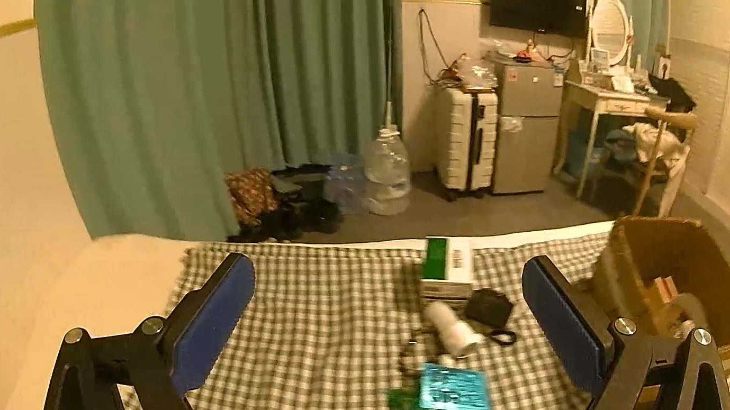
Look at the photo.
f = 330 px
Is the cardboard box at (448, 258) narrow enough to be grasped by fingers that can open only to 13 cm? Yes.
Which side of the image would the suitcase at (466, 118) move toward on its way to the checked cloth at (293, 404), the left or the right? Left.
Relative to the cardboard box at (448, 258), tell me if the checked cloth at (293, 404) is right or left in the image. Left.
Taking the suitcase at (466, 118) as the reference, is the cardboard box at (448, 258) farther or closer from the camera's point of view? Closer.
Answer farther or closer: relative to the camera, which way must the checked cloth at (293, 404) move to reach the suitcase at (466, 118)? Farther.
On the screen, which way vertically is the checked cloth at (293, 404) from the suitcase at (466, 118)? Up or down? Down.
